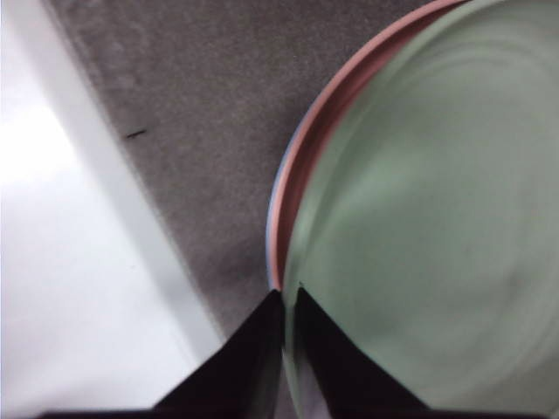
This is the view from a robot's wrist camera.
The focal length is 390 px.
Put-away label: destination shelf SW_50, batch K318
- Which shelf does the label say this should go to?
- Shelf SW_50
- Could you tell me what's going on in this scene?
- A pale green round dish sits over a pink one on a dark grey surface, with the dark tips of a gripper near the rim at the bottom. A plain white object with a straight edge lies on the left.
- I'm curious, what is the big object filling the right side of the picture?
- It's a pale green plate or shallow dish.
- Can you tell how far the pale green plate at pixel [437, 218] is from the camera (inches)?
- 6.1 inches.
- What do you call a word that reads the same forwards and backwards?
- A palindrome
